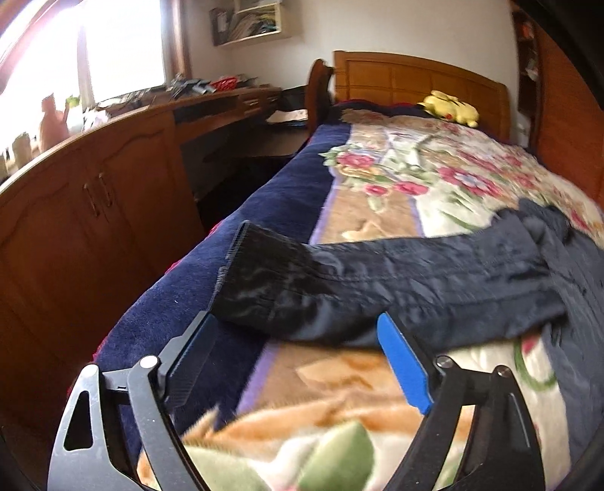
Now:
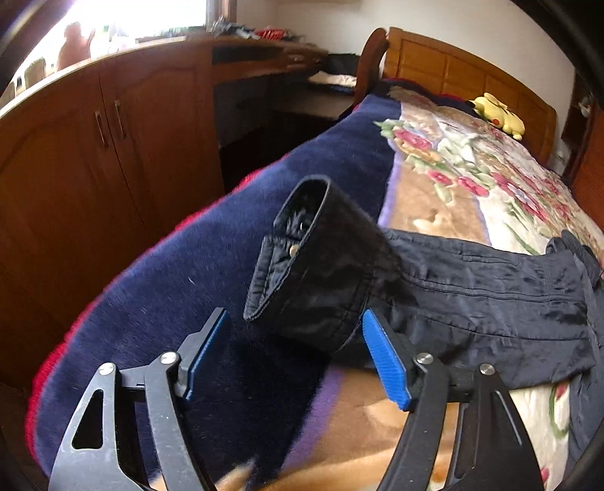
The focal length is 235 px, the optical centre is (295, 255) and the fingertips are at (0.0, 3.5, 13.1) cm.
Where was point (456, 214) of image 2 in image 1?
[385, 218]
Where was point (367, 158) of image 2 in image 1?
[307, 190]
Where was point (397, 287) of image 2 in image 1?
[307, 282]
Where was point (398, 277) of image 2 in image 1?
[309, 276]
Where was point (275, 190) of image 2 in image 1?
[229, 234]
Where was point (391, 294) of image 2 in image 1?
[301, 287]
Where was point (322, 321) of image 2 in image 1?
[249, 307]
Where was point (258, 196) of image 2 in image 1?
[216, 241]
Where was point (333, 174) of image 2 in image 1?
[274, 212]
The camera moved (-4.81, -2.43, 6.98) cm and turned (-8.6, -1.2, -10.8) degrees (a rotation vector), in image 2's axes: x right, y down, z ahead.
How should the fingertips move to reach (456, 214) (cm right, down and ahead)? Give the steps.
Match in image 1: (385, 218)
Lens distortion: too large to triangulate
Estimated depth ≈ 23.4 cm
Right of the camera ≈ 19.6 cm
Down from the camera ≈ -5.0 cm
From the fingertips = (right, down, depth) - fingertips = (19.6, -5.0, 23.4) - (0.0, 3.5, 13.1) = (19.6, -8.5, 10.3) cm
If I closed now, would that point be between the fingertips? no
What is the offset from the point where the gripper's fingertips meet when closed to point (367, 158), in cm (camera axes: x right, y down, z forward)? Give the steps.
Match in image 1: (307, 190)
Lens distortion: too large to triangulate
Estimated depth ≈ 30.1 cm
Right of the camera ≈ 10.2 cm
Down from the camera ≈ -13.8 cm
From the fingertips = (right, down, depth) - fingertips = (10.2, -13.8, 30.1) - (0.0, 3.5, 13.1) = (10.2, -17.3, 17.0) cm
If I closed now, would that point be between the fingertips? no
